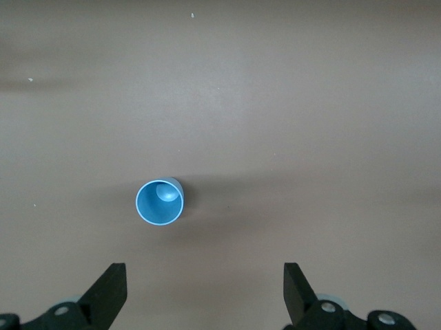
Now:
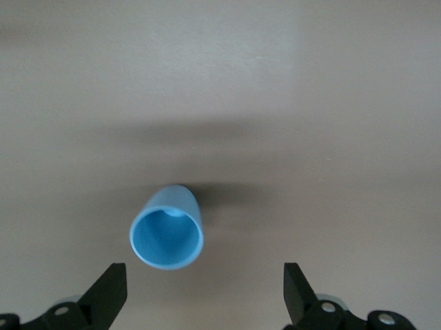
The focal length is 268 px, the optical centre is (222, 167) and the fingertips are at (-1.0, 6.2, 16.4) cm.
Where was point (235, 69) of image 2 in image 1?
[203, 96]
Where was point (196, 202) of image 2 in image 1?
[183, 190]
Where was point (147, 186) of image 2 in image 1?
[144, 180]
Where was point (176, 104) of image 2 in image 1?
[165, 122]
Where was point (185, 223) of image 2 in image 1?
[175, 203]
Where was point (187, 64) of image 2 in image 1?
[172, 95]
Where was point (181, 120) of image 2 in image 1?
[169, 132]
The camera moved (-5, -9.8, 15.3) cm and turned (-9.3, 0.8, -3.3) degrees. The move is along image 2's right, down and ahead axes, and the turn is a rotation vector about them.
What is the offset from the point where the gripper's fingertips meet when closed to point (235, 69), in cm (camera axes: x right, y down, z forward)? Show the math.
In image 1: (203, 96)
Lens distortion: small
Without the rotation = (203, 96) rotated by (9.3, -0.8, 3.3) degrees = (204, 46)
Disparity in x = 204 - 235 = -31 px
Pixels from centre = 204 - 222 = -18 px
Depth = (focal length * move right - pixels from centre * move ahead) / disparity = (268 * (-5) - (-18) * 15.3) / (-31) = (-1340 - (-275.4)) / (-31) = -1064.6 / (-31) = 34.3 cm
Right of the camera ~ 1.6 cm
Down from the camera ~ -12.7 cm
Offset = (right, down, depth) - fingertips = (1.6, -12.7, 34.3) - (-1.0, 6.2, 16.4) = (2.6, -18.9, 17.9) cm
Between the fingers? no
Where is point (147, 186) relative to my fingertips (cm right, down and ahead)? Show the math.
In image 1: (144, 180)
Lens distortion: small
Without the rotation = (144, 180) rotated by (9.3, -0.8, 3.3) degrees = (140, 132)
Disparity in y = 132 - 186 = -54 px
Pixels from centre = 132 - 167 = -35 px
Depth = (focal length * move down - pixels from centre * move ahead) / disparity = (268 * (-9.8) - (-35) * 15.3) / (-54) = (-2626.4 - (-535.5)) / (-54) = -2090.9 / (-54) = 38.7 cm
Right of the camera = (x - centre x) * depth / focal length = (147 - 222) * 38.7 / 268 = -10.8 cm
Down from the camera = (y - centre y) * depth / focal length = (186 - 167) * 38.7 / 268 = 2.7 cm
Offset = (right, down, depth) - fingertips = (-10.8, 2.7, 38.7) - (-1.0, 6.2, 16.4) = (-9.8, -3.5, 22.3) cm
Between the fingers? no
